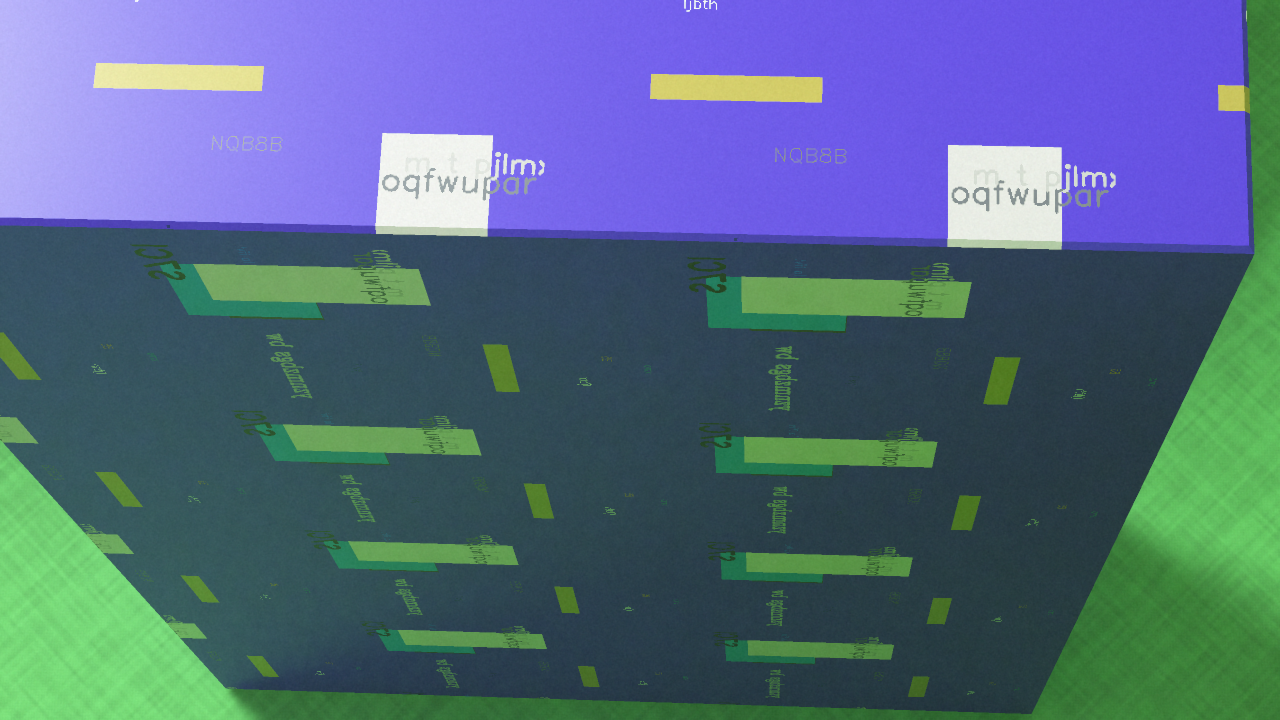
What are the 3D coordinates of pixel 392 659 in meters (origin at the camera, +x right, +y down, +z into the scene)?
(-0.054, 0.065, 0.602)

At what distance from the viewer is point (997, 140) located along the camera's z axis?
35.3cm

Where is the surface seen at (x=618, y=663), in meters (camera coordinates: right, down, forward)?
(-0.005, 0.066, 0.597)

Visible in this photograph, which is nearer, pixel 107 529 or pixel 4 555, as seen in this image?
pixel 107 529

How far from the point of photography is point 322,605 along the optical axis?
0.555m

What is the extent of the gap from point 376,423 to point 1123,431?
0.380 ft

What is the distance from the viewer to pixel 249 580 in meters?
0.537

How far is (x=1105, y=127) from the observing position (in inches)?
13.88

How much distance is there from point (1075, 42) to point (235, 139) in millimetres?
109

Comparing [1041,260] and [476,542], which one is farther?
[476,542]

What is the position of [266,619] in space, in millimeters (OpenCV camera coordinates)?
(-77, 54, 569)

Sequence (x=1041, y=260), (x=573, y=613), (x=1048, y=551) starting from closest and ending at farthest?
1. (x=1041, y=260)
2. (x=1048, y=551)
3. (x=573, y=613)

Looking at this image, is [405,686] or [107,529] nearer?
[107,529]

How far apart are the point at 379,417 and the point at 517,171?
86 millimetres

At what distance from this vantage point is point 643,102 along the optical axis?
1.169ft

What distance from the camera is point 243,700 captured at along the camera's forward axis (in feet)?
2.102

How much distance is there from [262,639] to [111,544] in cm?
8.0

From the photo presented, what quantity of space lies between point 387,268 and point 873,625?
0.214 m

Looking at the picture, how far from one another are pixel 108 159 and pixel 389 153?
3.7 centimetres

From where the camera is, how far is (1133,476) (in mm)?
444

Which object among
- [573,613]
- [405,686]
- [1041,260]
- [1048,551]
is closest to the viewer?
[1041,260]

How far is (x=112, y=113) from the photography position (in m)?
0.359

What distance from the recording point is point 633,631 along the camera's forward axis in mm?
566
